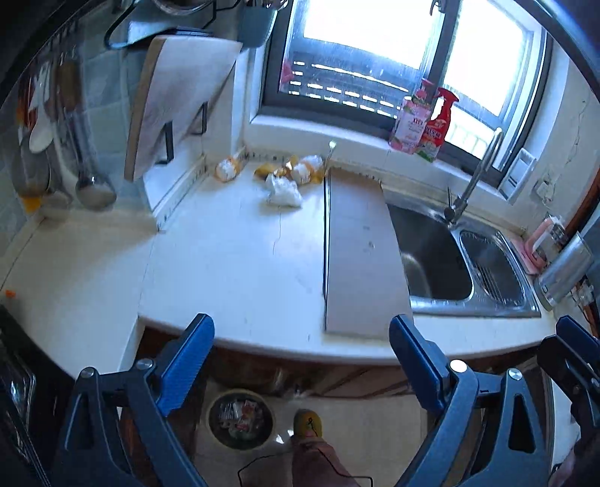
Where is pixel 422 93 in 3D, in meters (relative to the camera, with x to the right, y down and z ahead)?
(0.380, -0.493, 0.506)

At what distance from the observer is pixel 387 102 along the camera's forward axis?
64.1cm

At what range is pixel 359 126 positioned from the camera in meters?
0.675

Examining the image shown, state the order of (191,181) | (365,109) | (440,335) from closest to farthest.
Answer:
(440,335) → (191,181) → (365,109)

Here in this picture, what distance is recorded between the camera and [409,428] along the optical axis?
2.618 ft

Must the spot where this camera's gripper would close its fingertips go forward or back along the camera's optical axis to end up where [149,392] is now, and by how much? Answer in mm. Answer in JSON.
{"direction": "back", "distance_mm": 75}

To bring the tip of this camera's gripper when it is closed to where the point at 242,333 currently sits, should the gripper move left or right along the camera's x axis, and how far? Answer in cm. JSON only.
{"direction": "left", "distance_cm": 8.1}

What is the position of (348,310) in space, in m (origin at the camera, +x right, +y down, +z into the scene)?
(0.081, 0.091, 0.358)

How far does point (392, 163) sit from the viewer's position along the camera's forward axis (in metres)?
0.650

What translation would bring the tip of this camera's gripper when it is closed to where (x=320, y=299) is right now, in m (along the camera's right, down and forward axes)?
(0.036, 0.040, 0.243)

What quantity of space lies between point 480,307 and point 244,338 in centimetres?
52.2

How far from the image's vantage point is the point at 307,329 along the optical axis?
33.6 centimetres

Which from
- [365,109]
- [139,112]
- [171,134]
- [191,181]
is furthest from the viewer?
[365,109]

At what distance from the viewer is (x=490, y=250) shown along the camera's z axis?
0.651 metres

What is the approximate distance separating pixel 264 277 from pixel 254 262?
0.038 metres

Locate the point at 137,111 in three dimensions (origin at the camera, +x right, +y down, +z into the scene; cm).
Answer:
(-20.5, -18.2, 19.9)

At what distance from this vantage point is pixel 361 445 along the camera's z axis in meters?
0.744

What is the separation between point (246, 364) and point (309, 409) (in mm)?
593

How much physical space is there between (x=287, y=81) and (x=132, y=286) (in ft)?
2.454

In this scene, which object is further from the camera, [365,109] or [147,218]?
[365,109]

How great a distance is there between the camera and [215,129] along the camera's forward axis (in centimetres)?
51.3

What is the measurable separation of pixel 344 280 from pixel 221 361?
1.185 ft

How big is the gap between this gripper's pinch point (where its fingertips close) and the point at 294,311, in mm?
229

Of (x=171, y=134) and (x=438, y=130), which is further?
(x=438, y=130)

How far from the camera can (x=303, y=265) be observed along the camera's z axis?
417mm

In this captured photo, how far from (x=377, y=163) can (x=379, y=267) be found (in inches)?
15.50

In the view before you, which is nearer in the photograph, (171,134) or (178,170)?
(171,134)
